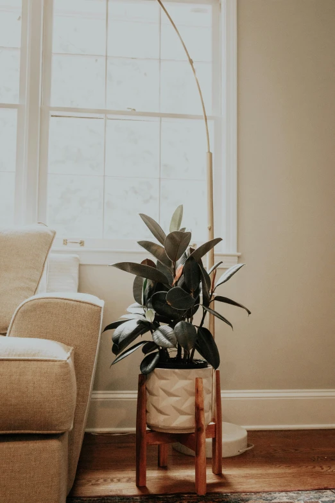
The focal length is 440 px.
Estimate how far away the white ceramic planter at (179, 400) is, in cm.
157.8
